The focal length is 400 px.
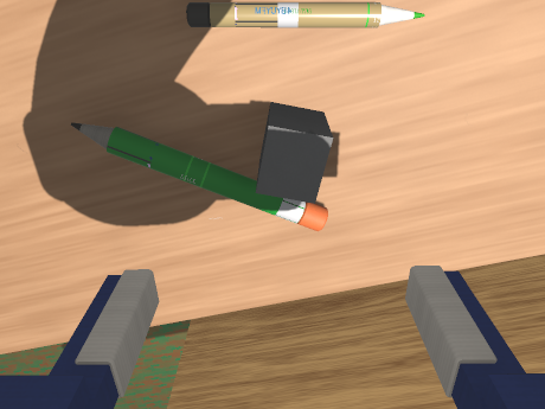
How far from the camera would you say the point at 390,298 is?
2.348 feet

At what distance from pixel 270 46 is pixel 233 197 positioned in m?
0.075

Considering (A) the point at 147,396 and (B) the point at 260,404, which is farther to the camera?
(A) the point at 147,396

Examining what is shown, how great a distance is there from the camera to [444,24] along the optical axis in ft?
0.582

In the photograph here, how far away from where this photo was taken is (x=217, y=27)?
17.9 centimetres

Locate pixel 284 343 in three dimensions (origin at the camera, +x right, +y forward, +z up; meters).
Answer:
(0.021, 0.687, -0.240)

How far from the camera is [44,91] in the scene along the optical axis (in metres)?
0.194

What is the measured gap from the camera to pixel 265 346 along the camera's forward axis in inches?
27.19

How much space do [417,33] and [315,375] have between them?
1.815ft

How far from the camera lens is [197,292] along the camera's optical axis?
25.3cm

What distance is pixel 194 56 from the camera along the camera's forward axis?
0.185m

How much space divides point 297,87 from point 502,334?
0.578m

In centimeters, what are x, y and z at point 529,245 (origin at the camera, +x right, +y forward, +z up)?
(14.8, 23.2, -2.4)

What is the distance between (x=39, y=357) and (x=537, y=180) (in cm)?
189.1

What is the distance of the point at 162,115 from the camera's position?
0.199 metres

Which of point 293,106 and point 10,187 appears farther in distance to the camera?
point 10,187

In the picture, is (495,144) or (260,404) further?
(260,404)

